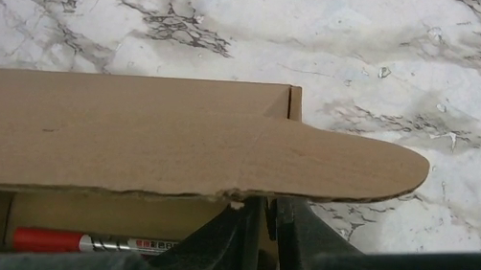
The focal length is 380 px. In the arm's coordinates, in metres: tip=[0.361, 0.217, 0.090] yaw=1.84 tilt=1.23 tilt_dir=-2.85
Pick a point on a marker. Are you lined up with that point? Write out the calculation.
Marker: pixel (28, 240)
Going straight down, the gripper lands at: (281, 217)
Error right in the picture ≈ -0.142 m
Error up in the picture ≈ -0.013 m
Picture right, in the arm's axes = (cos(yaw), sin(yaw)) = (cos(1.84), sin(1.84)) = (-0.266, 0.964)
Picture up, in the arm's axes = (-sin(yaw), cos(yaw)) = (-0.964, -0.266)
Move = error right × picture right + error up × picture up = -0.142 × (-0.266, 0.964) + (-0.013) × (-0.964, -0.266) = (0.050, -0.133) m
New position = tip + move = (0.361, 0.217) + (0.050, -0.133) = (0.411, 0.084) m
Length of the move = √(0.050² + (-0.133)²) = 0.142 m
Lined up (within 0.02 m)? 0.142 ≥ 0.02, so no
